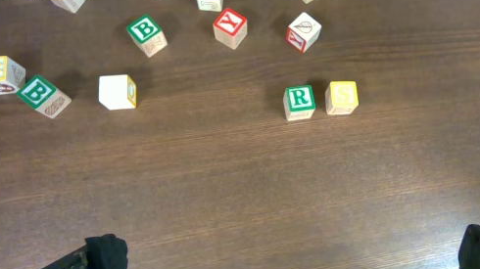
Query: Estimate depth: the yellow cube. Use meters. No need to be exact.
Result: 0.36
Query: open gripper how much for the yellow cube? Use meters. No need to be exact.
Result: 0.04
